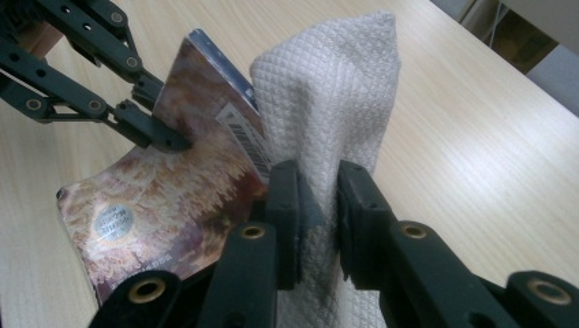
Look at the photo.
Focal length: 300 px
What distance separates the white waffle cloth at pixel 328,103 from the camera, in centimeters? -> Approx. 9.0 centimeters
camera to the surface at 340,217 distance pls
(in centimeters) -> Approx. 8.7 centimeters
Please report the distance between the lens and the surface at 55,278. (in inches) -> Approx. 7.2 inches
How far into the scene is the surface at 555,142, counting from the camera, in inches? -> Approx. 13.9 inches
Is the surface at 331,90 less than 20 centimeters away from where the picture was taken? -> Yes
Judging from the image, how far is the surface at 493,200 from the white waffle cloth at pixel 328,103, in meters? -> Approx. 0.273 meters
